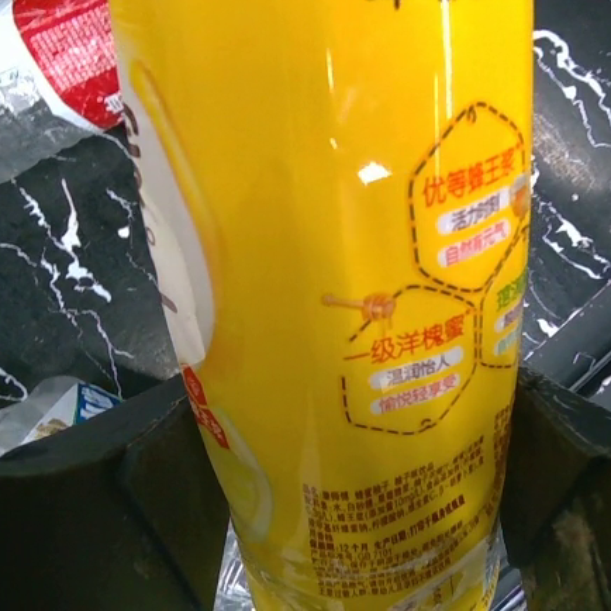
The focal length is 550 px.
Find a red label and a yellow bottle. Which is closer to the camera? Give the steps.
Red label: pixel (62, 16), depth ≈ 21.3 cm
Yellow bottle: pixel (328, 90), depth ≈ 5.6 cm
Depths: 5.6 < 21.3
Closer: yellow bottle
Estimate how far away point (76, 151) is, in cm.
27.5
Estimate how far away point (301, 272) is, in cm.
6.4
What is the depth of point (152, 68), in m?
0.06
